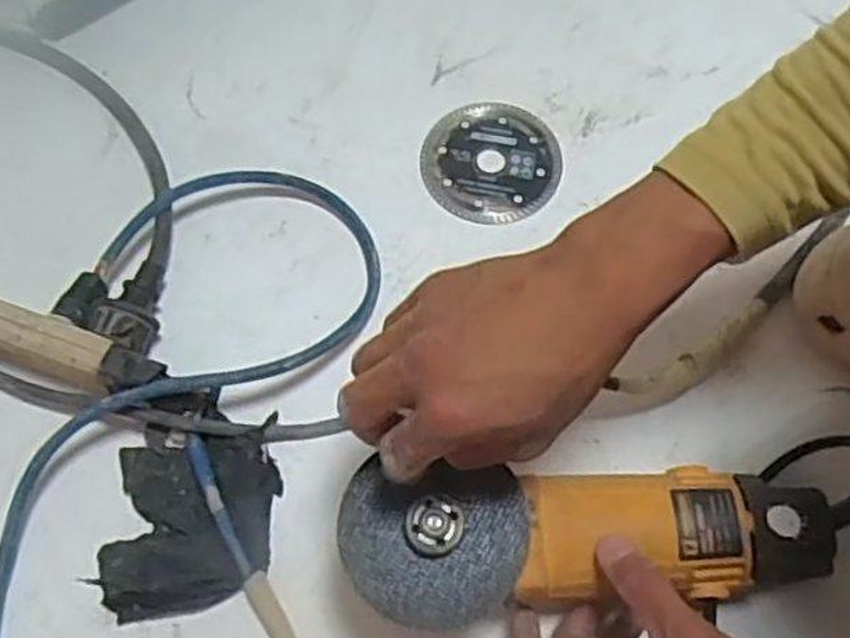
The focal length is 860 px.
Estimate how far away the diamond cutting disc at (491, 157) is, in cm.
61.1
